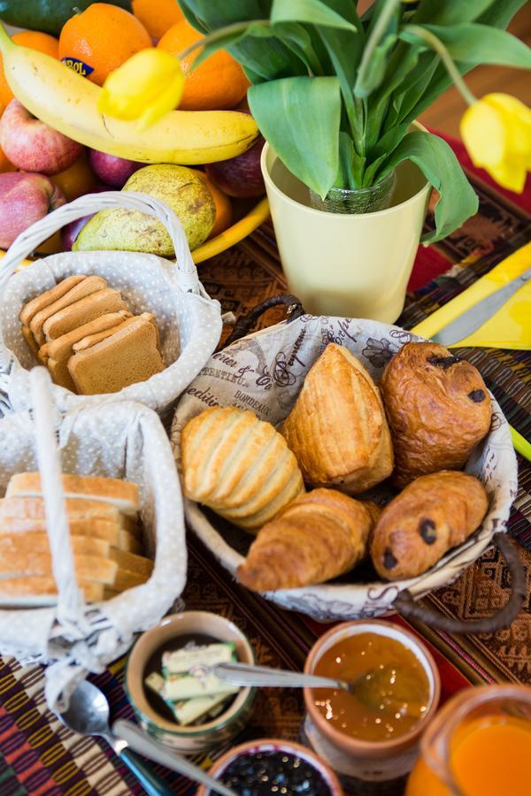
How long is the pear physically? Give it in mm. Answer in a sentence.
The longest measurement of the pear is around 124 millimetres.

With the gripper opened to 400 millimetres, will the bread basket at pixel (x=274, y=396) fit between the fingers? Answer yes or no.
yes

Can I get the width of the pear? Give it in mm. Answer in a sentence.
The span of the pear from edge to edge is 75 millimetres.

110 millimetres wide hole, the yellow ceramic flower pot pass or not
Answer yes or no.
no

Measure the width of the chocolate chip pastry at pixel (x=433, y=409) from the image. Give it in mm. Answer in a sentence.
The physical width of the chocolate chip pastry at pixel (x=433, y=409) comes out to 77 millimetres.

